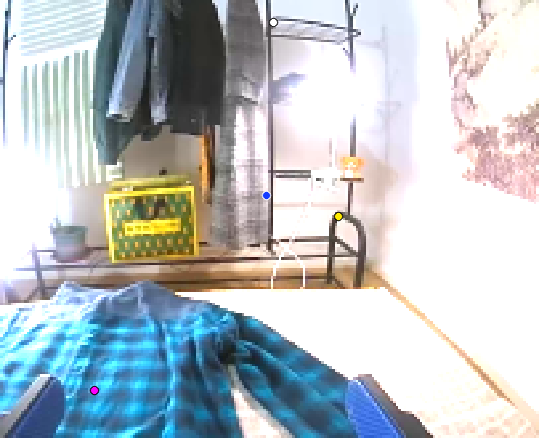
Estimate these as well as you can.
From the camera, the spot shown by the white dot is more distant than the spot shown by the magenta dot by 71.8 centimetres.
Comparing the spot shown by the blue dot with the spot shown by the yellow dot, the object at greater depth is the spot shown by the yellow dot.
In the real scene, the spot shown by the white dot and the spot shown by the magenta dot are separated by 125.4 centimetres, point to point.
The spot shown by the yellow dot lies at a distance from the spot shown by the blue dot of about 44.8 centimetres.
